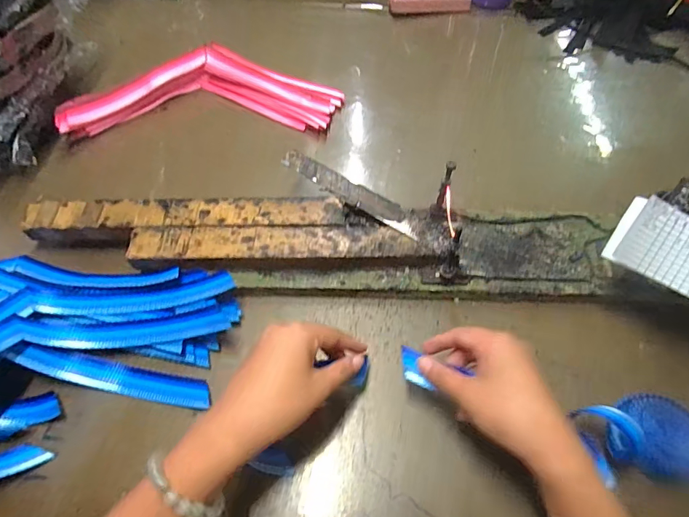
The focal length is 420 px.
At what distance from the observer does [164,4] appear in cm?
84.5

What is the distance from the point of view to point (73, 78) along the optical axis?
24.58 inches

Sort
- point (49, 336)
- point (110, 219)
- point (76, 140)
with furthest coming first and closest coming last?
point (76, 140) > point (110, 219) > point (49, 336)

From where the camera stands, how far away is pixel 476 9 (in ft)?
2.658

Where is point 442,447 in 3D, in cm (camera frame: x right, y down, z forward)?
(8.6, 16.3, 35.2)

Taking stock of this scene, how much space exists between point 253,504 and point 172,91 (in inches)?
21.17

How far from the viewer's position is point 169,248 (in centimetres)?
42.6

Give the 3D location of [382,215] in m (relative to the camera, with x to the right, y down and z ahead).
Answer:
(0.041, -0.044, 0.431)

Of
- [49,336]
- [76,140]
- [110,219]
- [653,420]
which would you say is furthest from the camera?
[76,140]

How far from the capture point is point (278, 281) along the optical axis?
0.428 metres

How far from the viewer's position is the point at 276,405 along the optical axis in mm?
280

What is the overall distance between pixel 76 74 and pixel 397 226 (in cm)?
53.3

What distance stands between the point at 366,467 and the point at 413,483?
0.135 ft

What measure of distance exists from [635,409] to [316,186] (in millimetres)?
369

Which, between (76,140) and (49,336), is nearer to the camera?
(49,336)

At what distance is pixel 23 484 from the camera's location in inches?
14.21

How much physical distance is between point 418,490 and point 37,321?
36.2 centimetres

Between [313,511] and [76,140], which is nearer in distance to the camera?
[313,511]

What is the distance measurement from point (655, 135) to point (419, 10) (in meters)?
0.458

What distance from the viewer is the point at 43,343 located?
0.379 metres

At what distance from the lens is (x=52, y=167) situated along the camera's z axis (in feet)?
1.851

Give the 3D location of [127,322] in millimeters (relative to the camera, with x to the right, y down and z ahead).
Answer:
(-198, 59, 404)

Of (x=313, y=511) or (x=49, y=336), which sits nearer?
(x=313, y=511)
